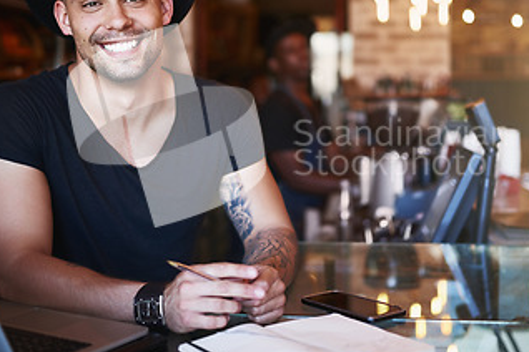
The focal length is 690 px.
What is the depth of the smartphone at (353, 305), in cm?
126.0
